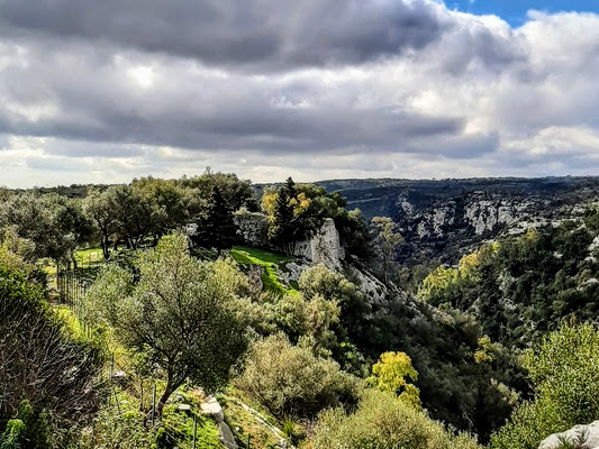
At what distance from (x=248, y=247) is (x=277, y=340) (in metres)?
42.1

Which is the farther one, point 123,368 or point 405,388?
point 405,388

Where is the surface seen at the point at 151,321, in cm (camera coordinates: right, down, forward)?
(-556, 365, 1701)

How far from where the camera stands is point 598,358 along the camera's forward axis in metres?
26.8

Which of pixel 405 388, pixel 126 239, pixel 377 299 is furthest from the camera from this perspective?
pixel 377 299

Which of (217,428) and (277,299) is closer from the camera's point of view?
(217,428)

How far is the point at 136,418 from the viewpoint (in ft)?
56.4

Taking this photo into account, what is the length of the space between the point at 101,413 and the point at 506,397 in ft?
184

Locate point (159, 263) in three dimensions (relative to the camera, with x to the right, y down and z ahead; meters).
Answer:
(-5.49, 1.52, 17.73)

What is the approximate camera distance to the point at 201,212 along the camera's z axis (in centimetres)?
6782

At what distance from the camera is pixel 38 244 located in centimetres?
3845

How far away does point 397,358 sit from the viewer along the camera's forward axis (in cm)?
4078

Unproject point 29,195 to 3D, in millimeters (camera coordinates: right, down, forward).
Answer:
(-25911, -2743, 43556)

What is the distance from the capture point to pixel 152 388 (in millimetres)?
20972

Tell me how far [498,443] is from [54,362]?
26181 millimetres

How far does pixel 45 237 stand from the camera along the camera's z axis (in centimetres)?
3963

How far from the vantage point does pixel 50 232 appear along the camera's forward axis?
40819 mm

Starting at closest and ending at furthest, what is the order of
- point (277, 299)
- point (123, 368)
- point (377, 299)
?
point (123, 368) → point (277, 299) → point (377, 299)

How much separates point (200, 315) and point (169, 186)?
2180 inches

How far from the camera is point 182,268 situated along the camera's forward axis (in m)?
17.5

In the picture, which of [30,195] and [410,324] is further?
[410,324]

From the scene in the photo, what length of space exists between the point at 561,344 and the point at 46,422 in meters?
31.0

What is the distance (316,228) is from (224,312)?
5740 cm
